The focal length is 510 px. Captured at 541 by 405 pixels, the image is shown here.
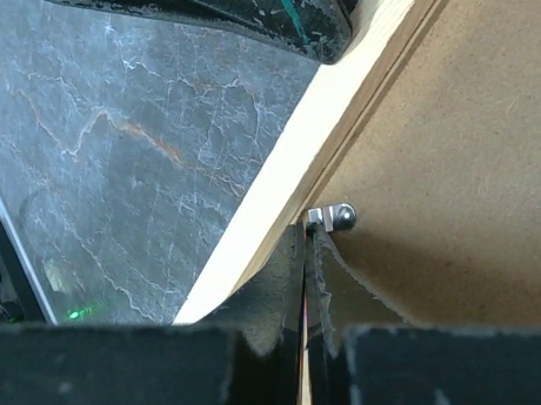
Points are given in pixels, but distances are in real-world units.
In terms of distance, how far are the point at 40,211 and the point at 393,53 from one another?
284 millimetres

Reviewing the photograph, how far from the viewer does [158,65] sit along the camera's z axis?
0.23m

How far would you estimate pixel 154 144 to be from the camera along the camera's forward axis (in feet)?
0.77

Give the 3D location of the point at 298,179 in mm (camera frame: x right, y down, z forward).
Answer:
(8, -7, 150)

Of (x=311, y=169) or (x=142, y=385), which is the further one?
(x=311, y=169)

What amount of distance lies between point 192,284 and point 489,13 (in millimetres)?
162

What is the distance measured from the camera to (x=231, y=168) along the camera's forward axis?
0.647 feet

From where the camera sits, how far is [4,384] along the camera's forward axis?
33 millimetres

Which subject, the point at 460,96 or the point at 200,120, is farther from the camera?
the point at 200,120

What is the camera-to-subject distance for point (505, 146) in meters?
0.11

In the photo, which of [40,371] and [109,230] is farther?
[109,230]

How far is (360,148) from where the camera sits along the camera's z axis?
0.14 metres

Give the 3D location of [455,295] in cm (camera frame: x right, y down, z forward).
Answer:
(4.6, 2.3, 12.4)

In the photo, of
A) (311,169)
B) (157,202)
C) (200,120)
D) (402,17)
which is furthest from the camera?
(157,202)

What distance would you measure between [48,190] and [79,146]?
5.4 centimetres

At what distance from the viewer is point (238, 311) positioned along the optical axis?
0.09 meters

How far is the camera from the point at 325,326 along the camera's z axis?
0.08 metres

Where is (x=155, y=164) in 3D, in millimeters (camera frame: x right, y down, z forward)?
(-52, -17, 236)

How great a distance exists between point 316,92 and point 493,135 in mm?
49

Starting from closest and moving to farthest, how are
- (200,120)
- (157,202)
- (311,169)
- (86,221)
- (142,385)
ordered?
(142,385)
(311,169)
(200,120)
(157,202)
(86,221)

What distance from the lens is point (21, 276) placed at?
365 mm

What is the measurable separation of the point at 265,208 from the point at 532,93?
3.34 inches

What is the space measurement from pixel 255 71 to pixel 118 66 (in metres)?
0.10
